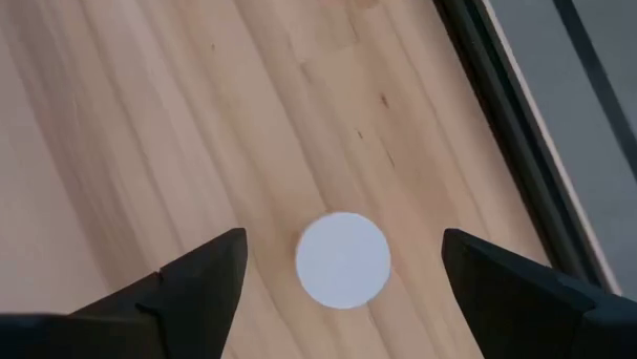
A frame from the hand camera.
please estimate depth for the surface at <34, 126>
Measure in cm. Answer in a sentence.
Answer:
The camera is separated from the surface at <34, 126> by 21.0 cm.
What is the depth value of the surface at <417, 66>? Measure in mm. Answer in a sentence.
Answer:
The depth of the surface at <417, 66> is 244 mm.
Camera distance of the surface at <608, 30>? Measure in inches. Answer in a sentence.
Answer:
The surface at <608, 30> lies at roughly 49.7 in from the camera.
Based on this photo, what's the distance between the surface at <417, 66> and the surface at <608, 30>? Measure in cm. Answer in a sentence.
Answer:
The Euclidean distance from the surface at <417, 66> to the surface at <608, 30> measures 150.7 cm.
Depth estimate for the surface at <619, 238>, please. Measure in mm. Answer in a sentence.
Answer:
The estimated depth of the surface at <619, 238> from the camera is 1228 mm.
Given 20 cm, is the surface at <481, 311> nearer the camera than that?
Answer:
Yes
